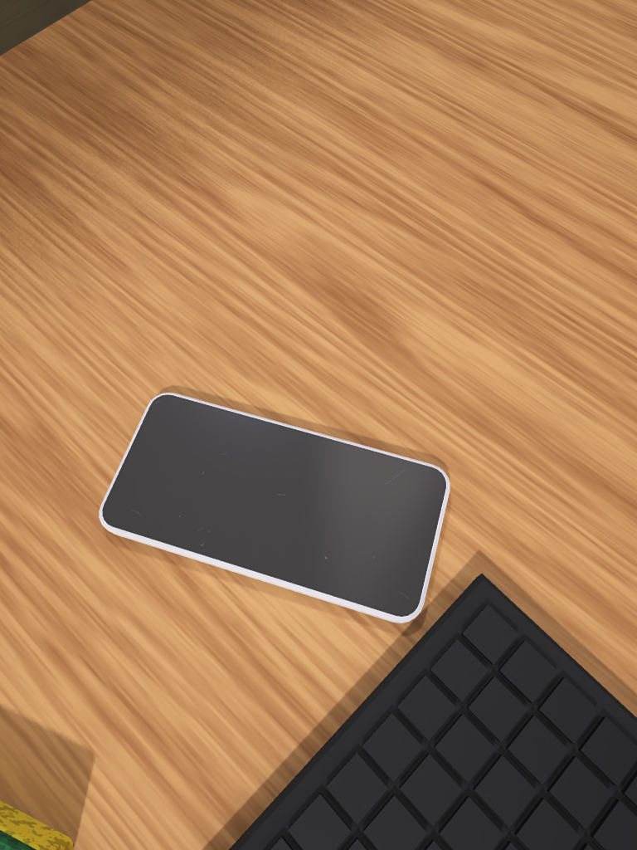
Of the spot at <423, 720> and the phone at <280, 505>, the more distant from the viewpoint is the phone at <280, 505>.
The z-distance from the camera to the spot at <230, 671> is 250 mm.
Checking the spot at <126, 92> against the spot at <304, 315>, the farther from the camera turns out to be the spot at <126, 92>.
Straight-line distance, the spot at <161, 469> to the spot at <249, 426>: 45 mm.
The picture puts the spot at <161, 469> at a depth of 278 mm.
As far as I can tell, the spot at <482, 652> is 235 mm from the camera.
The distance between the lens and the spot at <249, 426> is 286 mm.
